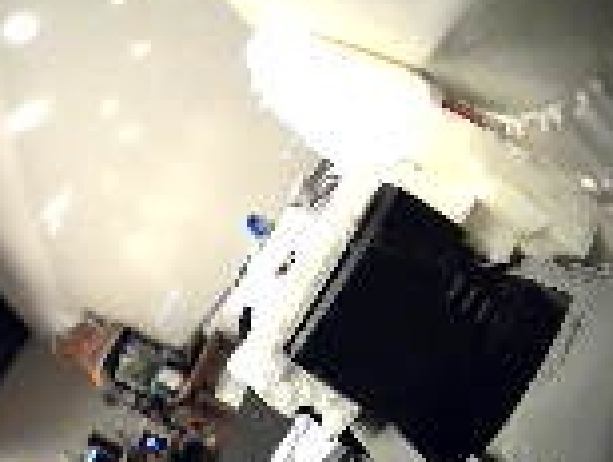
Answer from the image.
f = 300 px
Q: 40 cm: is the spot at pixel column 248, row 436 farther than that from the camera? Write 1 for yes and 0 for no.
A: 1
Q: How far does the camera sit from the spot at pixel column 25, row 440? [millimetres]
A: 3010 mm
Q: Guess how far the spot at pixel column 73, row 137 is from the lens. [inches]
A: 36.7 in
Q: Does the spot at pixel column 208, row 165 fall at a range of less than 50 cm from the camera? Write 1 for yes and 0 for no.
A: 0
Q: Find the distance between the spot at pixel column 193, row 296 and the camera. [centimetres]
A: 155.5 cm
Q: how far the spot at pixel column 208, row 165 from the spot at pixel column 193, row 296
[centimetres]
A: 88.5 cm
